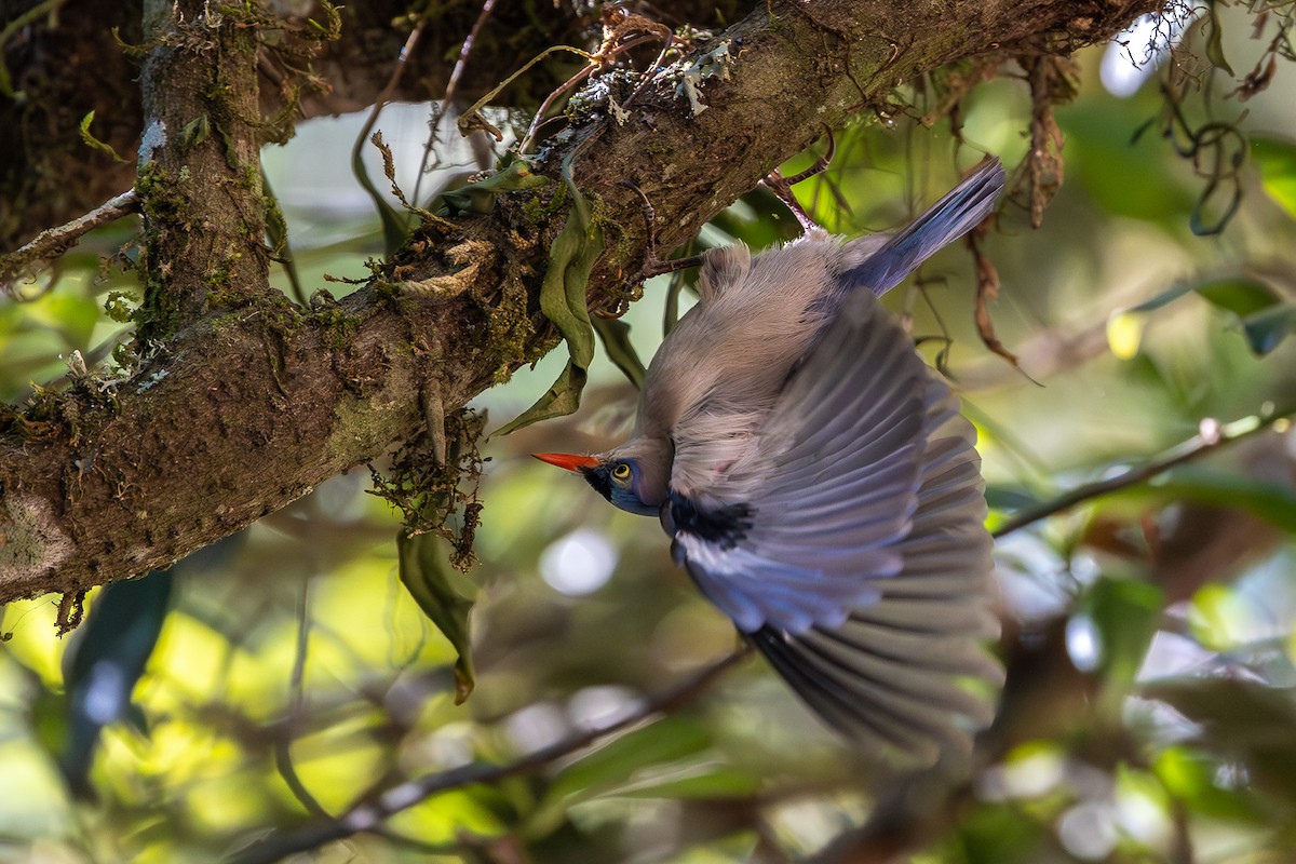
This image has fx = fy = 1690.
How wide must the gripper open to fit around the drooping leaf at pixel column 568, row 312? Use m.
Answer:
0.013m
What is the depth value of the drooping leaf at pixel column 568, row 312?
[a] 0.260m
[b] 0.141m
[c] 0.878m
[d] 0.477m
Answer:
d
